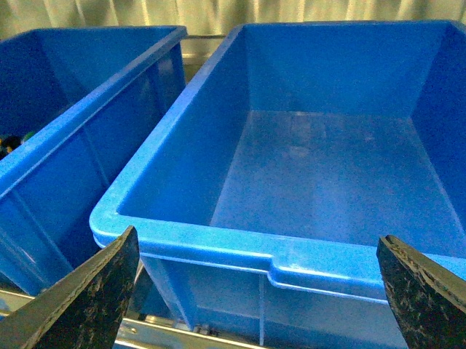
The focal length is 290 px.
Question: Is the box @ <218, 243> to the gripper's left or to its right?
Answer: left

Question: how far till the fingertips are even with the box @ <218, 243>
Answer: 4.0 cm

